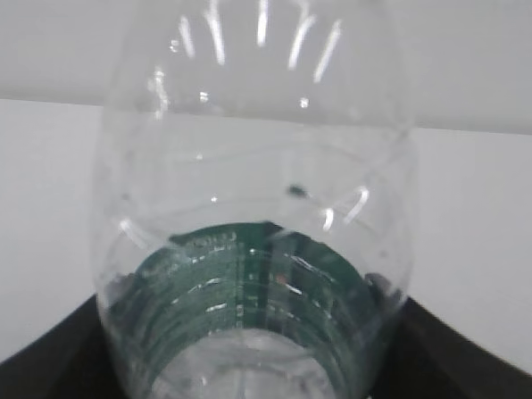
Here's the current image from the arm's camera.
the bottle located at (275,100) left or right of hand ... right
